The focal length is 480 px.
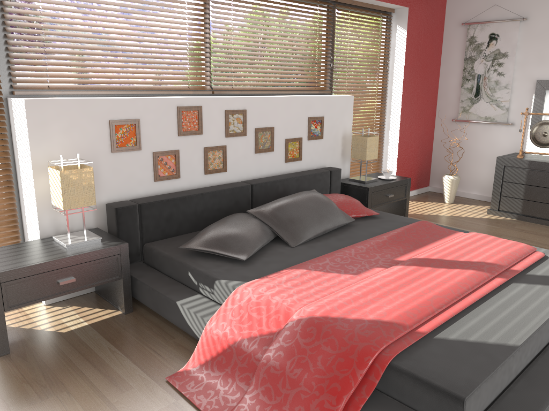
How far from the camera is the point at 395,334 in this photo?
1.86m

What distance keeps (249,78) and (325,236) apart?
1587 millimetres

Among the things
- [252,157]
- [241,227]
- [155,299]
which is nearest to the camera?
[155,299]

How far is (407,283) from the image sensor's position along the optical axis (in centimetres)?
232

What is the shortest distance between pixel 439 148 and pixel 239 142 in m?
3.21

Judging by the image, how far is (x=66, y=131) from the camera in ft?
9.00

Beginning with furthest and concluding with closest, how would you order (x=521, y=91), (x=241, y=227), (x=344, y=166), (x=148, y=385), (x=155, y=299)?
(x=521, y=91) → (x=344, y=166) → (x=241, y=227) → (x=155, y=299) → (x=148, y=385)

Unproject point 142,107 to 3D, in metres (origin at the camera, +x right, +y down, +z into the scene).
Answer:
(-0.84, -0.63, 3.04)

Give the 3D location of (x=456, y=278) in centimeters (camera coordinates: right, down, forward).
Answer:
(91, 36, 238)

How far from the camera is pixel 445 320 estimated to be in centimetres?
202

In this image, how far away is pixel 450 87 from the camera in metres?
5.66

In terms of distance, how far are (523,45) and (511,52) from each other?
0.43 feet

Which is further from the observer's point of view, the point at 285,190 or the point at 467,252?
the point at 285,190

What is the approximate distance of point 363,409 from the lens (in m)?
1.67

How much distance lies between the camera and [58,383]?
6.88ft

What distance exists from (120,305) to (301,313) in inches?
48.7

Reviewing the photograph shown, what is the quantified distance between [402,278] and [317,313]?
1.95 feet

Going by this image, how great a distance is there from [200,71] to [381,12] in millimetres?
2413

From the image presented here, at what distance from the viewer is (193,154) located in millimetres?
3378

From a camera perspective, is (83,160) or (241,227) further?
(241,227)

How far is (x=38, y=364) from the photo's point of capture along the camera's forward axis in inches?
88.0

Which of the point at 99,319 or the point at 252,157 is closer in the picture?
the point at 99,319

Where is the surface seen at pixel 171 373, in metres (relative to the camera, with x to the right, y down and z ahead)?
(-0.47, 0.77, 2.18)
